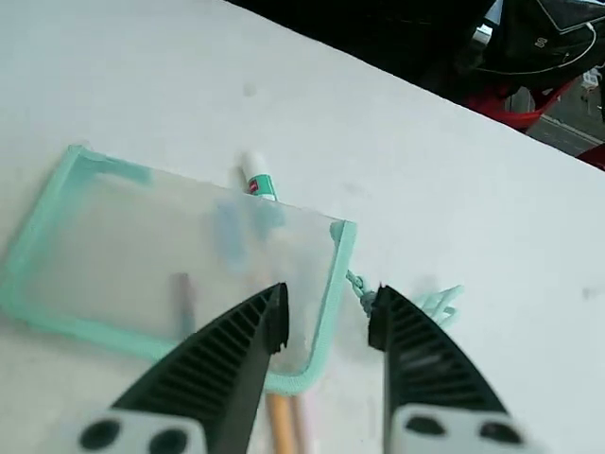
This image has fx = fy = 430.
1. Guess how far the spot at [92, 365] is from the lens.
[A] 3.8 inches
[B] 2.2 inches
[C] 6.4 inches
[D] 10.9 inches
D
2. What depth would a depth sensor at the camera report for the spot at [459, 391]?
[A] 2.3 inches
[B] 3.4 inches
B
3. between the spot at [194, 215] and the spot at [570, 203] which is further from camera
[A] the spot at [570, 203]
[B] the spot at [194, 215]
A
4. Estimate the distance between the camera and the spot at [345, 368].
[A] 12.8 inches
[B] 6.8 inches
A
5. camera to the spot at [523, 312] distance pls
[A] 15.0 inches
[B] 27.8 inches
A
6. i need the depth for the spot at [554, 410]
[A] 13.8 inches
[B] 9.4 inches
A
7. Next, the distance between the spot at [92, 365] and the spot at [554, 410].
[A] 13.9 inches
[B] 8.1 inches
A
